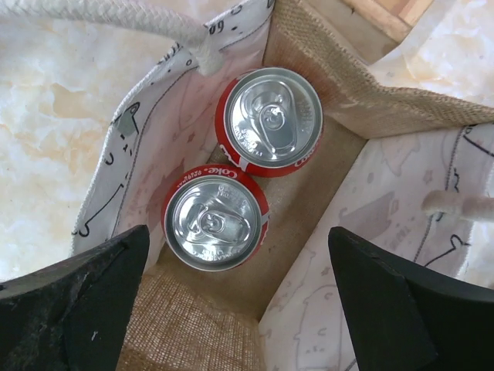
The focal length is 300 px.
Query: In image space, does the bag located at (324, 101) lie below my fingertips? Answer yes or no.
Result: No.
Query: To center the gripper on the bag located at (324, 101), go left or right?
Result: Right.
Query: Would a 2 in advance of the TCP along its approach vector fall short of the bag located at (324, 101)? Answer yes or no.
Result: Yes.
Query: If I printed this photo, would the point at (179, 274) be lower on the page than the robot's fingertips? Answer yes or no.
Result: Yes.
